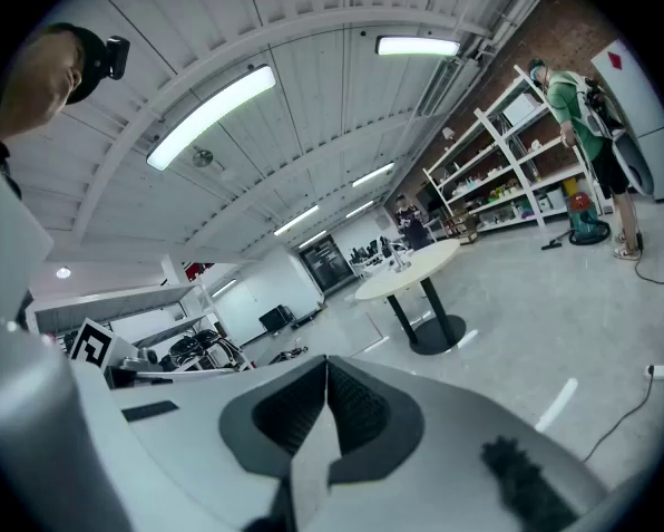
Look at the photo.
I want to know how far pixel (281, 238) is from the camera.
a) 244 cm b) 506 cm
b) 506 cm
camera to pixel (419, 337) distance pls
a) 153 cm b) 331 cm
a) 153 cm
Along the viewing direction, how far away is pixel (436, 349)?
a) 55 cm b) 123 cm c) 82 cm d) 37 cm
b) 123 cm
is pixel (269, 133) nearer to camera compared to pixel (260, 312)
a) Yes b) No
a) Yes
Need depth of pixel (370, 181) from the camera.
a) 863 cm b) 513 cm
b) 513 cm
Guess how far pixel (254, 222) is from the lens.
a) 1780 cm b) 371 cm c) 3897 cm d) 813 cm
b) 371 cm
